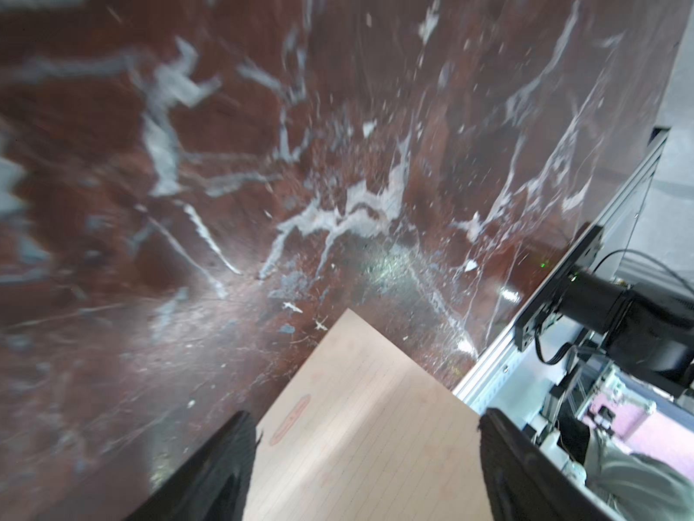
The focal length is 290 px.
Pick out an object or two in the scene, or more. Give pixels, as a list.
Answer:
- letter paper (372, 429)

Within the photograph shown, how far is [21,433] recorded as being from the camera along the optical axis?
10.4cm

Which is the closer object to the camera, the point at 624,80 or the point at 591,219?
the point at 624,80

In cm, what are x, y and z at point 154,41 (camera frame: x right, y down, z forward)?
(-5.2, -5.6, 8.3)

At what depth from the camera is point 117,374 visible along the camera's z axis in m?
0.113

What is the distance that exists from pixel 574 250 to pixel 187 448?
471 millimetres

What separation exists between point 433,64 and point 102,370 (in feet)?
0.593

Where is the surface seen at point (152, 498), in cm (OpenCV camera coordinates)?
(-4.2, 4.9, 6.7)

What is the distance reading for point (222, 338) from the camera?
0.431 ft

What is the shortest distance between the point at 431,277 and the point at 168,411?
0.540ft

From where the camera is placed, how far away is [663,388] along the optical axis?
0.284 meters

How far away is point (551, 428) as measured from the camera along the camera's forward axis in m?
0.819

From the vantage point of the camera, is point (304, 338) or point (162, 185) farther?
point (304, 338)

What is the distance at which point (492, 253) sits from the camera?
24.8 centimetres

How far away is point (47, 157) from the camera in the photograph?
0.082 metres

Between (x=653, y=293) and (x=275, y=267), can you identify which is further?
(x=653, y=293)

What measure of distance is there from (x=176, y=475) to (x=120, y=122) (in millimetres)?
89

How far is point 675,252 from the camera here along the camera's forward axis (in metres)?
0.535
